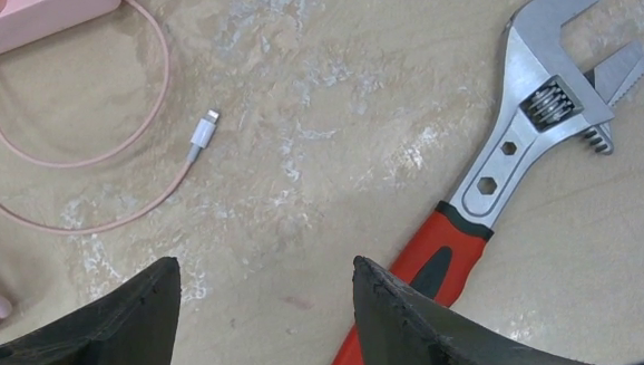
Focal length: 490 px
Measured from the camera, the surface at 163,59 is 10.4 inches away.
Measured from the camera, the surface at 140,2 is 10.5 inches away.
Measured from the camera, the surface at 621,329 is 9.7 inches away.
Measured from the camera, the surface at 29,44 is 10.5 inches away.
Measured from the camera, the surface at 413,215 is 10.0 inches away.
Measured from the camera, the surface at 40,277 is 10.2 inches away.
